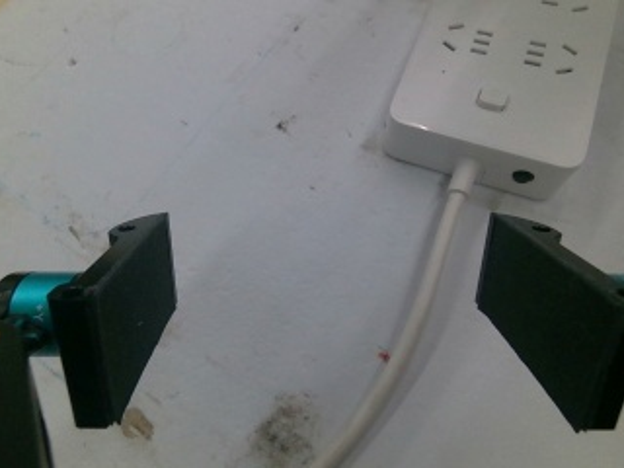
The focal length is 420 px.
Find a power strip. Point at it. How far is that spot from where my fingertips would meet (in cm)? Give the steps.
Where the fingertips would meet: at (324, 262), depth ~ 11.4 cm
Power strip: at (496, 96), depth ~ 19.3 cm
Forward = object depth - fingertip depth = 19.3 - 11.4 = 7.9 cm
Right of the fingertips ~ 8.5 cm
Down from the fingertips ~ -7.0 cm
Straight-line distance = sqrt(forward**2 + right**2 + down**2) = sqrt(7.9**2 + 8.5**2 + (-7.0)**2) = 13.6 cm
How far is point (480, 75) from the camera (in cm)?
20.1
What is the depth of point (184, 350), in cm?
19.2
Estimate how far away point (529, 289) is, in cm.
9.0
